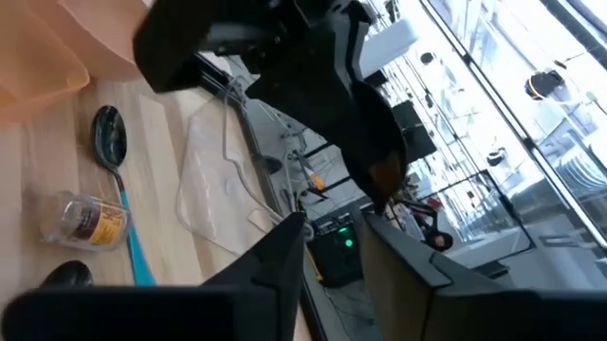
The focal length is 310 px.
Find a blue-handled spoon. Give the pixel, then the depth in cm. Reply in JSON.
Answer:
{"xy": [108, 142], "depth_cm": 31.3}

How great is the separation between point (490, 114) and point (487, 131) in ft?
0.73

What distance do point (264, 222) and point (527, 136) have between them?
4.05 metres

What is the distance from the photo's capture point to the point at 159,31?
0.10 metres

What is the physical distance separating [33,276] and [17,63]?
0.18 metres

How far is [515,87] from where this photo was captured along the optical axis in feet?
11.88

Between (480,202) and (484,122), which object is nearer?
(480,202)

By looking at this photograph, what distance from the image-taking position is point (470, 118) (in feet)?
12.90

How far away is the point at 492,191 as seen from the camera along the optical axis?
11.593ft

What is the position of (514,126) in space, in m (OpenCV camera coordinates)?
(2.511, -0.552, 3.649)

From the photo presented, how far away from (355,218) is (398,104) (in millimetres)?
1447

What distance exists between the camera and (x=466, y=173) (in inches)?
149.17

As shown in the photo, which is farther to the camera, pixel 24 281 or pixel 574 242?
pixel 574 242

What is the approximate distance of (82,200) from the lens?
0.779 feet

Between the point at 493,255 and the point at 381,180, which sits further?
the point at 493,255

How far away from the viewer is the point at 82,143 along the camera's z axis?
12.00 inches

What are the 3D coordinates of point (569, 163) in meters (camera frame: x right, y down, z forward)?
(2.862, -0.101, 3.293)

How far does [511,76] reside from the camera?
363.9 cm
